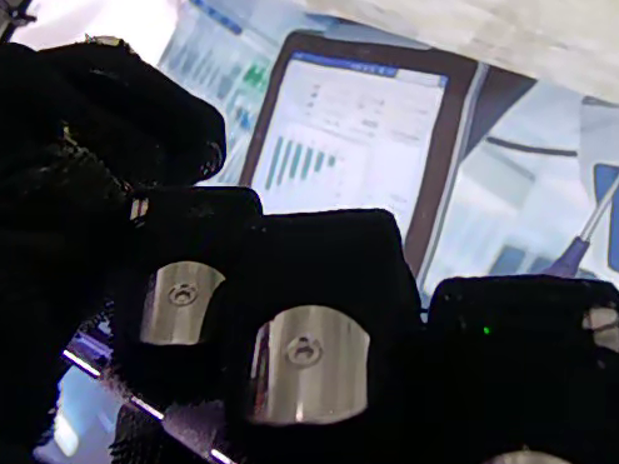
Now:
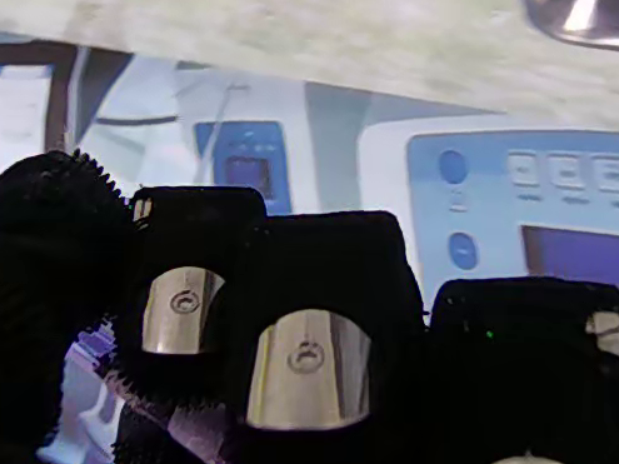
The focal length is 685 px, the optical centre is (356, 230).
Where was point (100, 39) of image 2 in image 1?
[531, 68]
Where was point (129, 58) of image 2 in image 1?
[531, 83]
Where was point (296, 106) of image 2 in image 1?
out of view
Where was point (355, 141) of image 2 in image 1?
out of view
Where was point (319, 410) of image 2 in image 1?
moved
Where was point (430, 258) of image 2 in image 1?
out of view
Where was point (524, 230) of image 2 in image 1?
out of view
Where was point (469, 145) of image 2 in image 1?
out of view
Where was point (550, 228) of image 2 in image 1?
out of view
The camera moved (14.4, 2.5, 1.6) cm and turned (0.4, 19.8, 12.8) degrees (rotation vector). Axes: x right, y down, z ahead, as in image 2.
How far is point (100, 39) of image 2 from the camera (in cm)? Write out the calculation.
Match in image 1: (531, 68)
Lens distortion: small
Corrected for the turn = (531, 68) rotated by (-0.4, -19.8, -12.8) degrees = (253, 68)
Disparity in x = 253 − 100 = 153 px
Pixels from centre = 253 − 356 = -103 px
Depth = (focal length × move right − pixels from centre × move ahead) / disparity = (685 × 14.4 − (-103) × 1.6) / 153 = (9864 − (-164.8)) / 153 = 10028.8 / 153 = 65.5 cm
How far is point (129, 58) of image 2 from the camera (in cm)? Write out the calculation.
Match in image 1: (531, 83)
Lens distortion: small
Corrected for the turn = (531, 83) rotated by (-0.4, -19.8, -12.8) degrees = (257, 83)
Disparity in x = 257 − 129 = 128 px
Pixels from centre = 257 − 356 = -99 px
Depth = (focal length × move right − pixels from centre × move ahead) / disparity = (685 × 14.4 − (-99) × 1.6) / 128 = (9864 − (-158.4)) / 128 = 10022.4 / 128 = 78.3 cm
